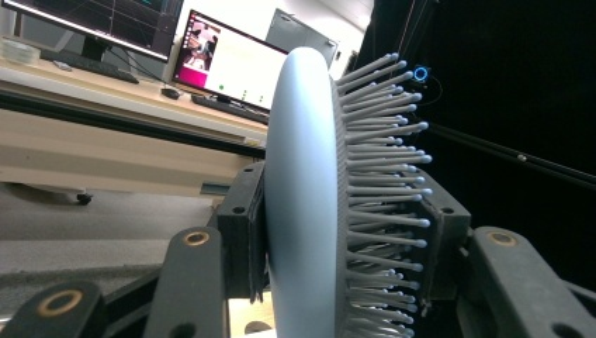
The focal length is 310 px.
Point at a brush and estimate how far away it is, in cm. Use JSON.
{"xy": [338, 283], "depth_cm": 7.6}
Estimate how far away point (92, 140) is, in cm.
115.1
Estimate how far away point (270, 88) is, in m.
1.784
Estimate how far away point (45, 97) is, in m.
0.980
